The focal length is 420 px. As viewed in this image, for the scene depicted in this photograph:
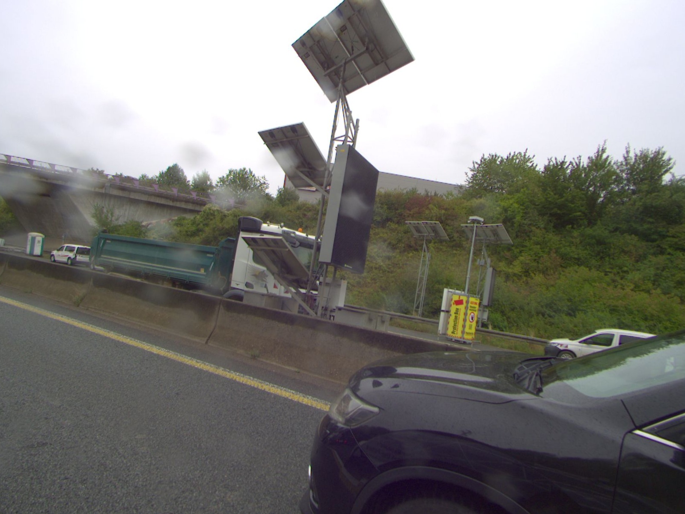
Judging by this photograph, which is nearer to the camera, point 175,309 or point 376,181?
point 175,309

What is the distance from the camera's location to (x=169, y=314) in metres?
7.90

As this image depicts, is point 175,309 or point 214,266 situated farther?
point 214,266

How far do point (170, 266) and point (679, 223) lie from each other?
32808 millimetres

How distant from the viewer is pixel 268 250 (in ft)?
27.8

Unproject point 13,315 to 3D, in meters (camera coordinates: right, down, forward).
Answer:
(-5.75, 0.97, 7.07)

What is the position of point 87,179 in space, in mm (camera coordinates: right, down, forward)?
(-29629, -8644, 47878)

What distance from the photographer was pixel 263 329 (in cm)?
683

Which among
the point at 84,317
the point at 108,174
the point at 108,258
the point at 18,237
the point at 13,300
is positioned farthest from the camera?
the point at 18,237

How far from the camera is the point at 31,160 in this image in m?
47.2

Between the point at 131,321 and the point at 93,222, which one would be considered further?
the point at 93,222

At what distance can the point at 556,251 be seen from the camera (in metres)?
30.0

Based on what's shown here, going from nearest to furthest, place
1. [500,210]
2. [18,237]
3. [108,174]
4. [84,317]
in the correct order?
[84,317]
[500,210]
[108,174]
[18,237]

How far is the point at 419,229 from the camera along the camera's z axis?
27304 millimetres

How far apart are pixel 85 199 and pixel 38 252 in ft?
30.6

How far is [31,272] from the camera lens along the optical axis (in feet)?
34.5

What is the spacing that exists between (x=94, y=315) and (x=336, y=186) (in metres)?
5.45

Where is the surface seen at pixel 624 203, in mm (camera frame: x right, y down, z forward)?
(21310, -3871, 33215)

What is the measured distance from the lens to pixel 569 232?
107ft

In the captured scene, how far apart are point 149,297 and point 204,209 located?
135ft

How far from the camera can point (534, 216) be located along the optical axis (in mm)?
33385

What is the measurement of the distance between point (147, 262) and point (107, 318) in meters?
5.47

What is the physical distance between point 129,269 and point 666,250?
32333 millimetres
